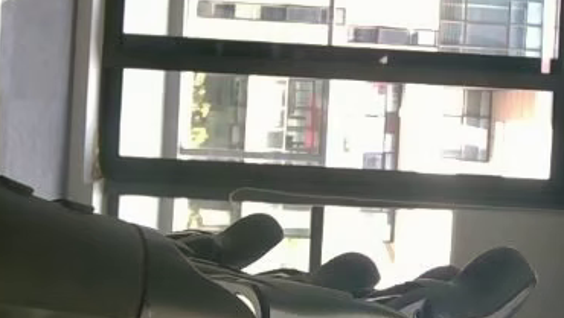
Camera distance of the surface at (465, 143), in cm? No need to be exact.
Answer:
295
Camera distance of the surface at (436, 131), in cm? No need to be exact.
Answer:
298
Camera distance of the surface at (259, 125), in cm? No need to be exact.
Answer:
324
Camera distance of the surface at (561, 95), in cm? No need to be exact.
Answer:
279
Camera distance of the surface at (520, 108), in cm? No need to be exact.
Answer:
285
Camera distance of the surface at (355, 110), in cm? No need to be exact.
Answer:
309
